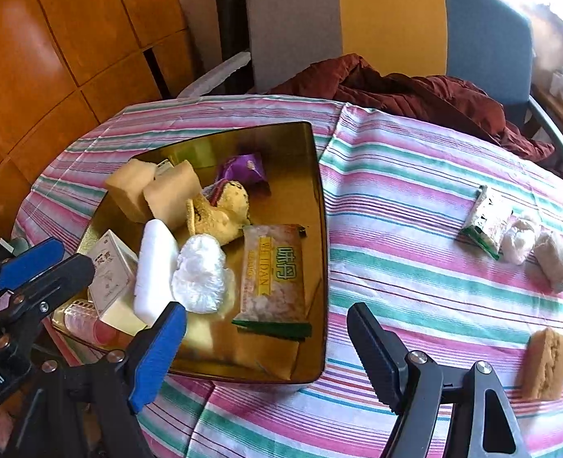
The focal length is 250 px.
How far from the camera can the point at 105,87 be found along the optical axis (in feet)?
2.426

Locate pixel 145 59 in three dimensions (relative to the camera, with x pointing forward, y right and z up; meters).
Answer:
(0.869, -0.628, 0.815)

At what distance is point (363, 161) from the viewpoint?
31.3 centimetres

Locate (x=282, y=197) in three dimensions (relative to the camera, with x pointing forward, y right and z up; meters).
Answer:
(0.291, 0.001, 0.036)

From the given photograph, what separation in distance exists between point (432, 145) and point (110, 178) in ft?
1.475

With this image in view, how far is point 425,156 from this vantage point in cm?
30.7

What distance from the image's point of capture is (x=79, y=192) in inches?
16.15

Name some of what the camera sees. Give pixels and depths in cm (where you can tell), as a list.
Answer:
- striped worktop (411, 236): 23.6 cm
- white bar (155, 269): 18.1 cm
- brown sponge (546, 363)
- snack packet (273, 273): 20.2 cm
- gold tray (318, 212)

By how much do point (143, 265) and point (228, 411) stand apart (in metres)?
0.138

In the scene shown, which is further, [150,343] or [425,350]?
[425,350]

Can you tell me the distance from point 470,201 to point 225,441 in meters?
0.365

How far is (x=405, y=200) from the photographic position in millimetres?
265

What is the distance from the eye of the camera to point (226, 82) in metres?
0.935

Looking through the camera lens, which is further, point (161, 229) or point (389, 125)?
point (389, 125)

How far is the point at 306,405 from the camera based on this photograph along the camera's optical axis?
0.157m

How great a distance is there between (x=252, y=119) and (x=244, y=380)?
1.331ft

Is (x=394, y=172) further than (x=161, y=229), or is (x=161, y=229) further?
(x=394, y=172)

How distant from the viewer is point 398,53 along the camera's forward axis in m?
0.640
